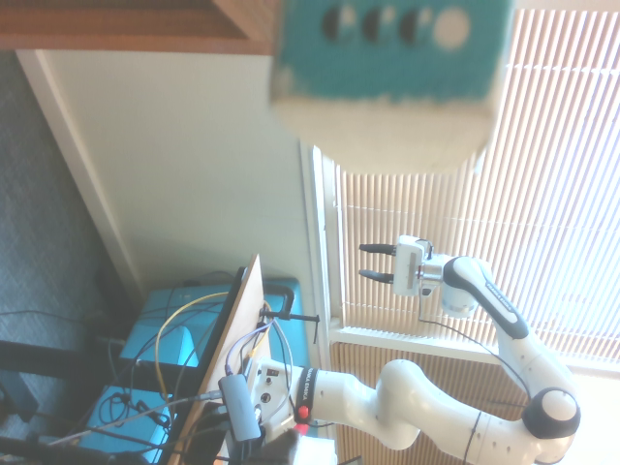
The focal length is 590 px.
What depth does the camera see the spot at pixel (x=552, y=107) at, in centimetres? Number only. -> 132.9
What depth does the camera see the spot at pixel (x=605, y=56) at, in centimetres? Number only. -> 122.8
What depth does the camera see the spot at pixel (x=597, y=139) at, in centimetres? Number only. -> 136.9
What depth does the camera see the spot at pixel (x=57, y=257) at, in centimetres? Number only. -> 166.8
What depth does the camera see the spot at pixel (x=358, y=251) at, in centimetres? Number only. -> 179.9
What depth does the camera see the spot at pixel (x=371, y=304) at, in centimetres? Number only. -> 196.7
